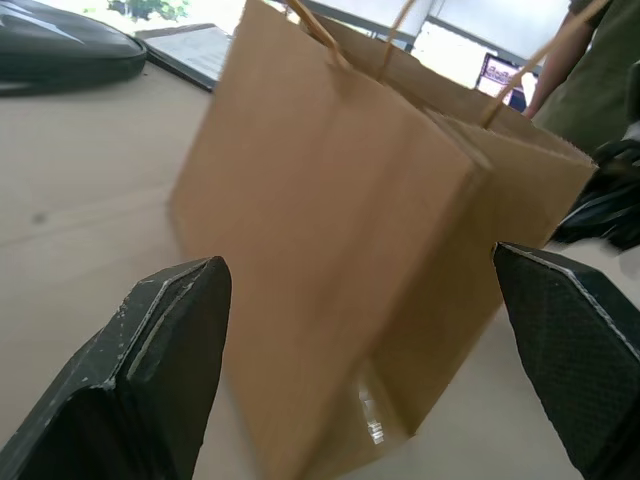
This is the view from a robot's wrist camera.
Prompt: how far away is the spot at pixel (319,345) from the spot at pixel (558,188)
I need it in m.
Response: approx 0.10 meters

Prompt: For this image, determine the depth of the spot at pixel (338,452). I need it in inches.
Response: The camera is 7 inches from the spot at pixel (338,452).

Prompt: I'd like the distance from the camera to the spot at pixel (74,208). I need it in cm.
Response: About 25 centimeters from the camera.

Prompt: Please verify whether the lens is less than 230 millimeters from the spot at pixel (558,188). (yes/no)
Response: yes

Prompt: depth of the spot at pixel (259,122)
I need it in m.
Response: Estimated at 0.18 meters.

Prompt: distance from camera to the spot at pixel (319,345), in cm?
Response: 13 centimeters.

